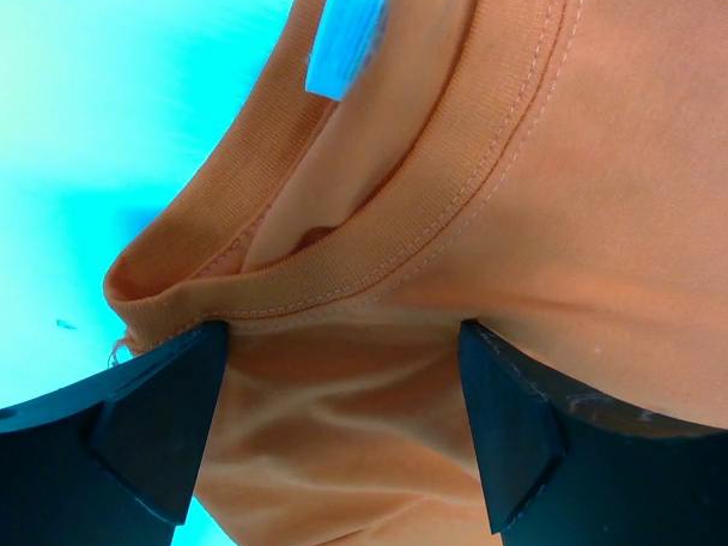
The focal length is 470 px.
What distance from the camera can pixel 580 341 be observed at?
0.471 feet

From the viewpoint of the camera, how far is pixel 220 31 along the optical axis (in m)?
0.11

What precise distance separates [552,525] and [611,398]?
0.03 metres

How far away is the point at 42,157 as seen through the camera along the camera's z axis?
120 mm

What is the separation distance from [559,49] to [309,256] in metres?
0.08

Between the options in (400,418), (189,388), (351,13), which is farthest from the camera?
(400,418)

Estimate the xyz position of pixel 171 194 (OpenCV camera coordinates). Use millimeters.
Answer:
(-51, -21, 124)

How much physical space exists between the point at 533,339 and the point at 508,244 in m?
0.04

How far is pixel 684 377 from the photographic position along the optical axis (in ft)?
0.51

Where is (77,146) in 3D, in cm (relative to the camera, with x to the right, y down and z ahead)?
(-7.3, -3.2, 11.8)

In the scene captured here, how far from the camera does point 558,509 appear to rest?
0.244 feet

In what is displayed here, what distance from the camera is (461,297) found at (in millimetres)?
132

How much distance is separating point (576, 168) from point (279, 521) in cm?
15.7

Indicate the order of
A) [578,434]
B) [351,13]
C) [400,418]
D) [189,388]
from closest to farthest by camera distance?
[578,434]
[351,13]
[189,388]
[400,418]

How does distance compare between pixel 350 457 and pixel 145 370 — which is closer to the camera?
pixel 145 370

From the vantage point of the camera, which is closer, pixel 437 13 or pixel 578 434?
pixel 578 434

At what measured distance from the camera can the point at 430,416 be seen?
5.93 inches

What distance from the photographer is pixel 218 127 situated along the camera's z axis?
116mm

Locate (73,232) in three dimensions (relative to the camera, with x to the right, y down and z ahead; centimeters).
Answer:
(-8.2, -1.1, 13.0)

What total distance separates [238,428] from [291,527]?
0.182ft

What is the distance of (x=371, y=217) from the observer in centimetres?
12.0

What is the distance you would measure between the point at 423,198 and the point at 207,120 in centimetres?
5.7

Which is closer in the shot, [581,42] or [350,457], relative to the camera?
[581,42]
